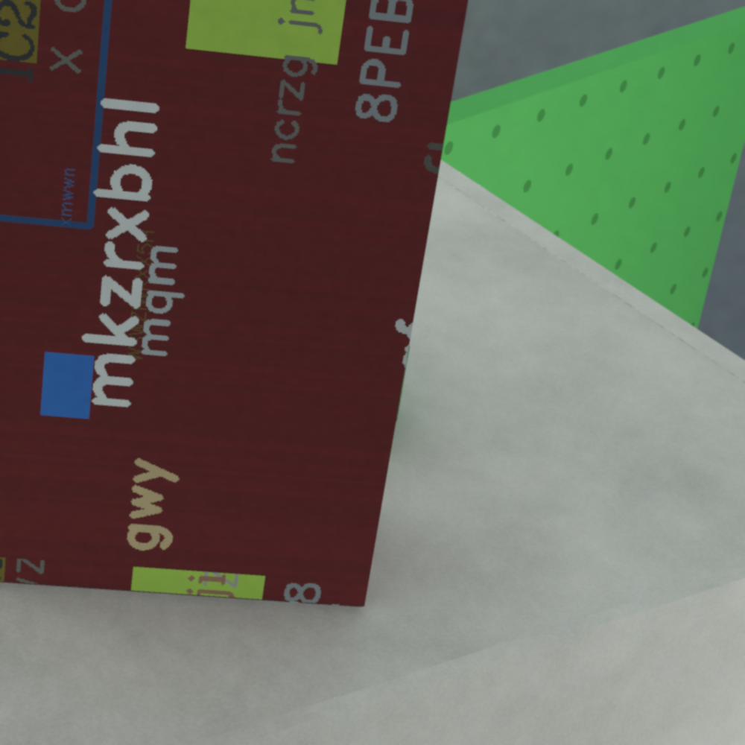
Query: Which sits in front relative to the camera, the surface at <568, 238> or the surface at <81, 210>?
Result: The surface at <81, 210>.
Query: checking depth order, the surface at <734, 345> or the surface at <248, 363> nearer the camera?
Result: The surface at <248, 363>.
Query: Let me know the depth of the surface at <201, 339>. Round it.
Result: Around 16 inches.
Query: What distance separates the surface at <611, 225> from the camera? Round it.
Result: Around 50 inches.
Query: How far away does the surface at <734, 612> sit from the point where this was shot? Round it.
Result: Around 19 inches.
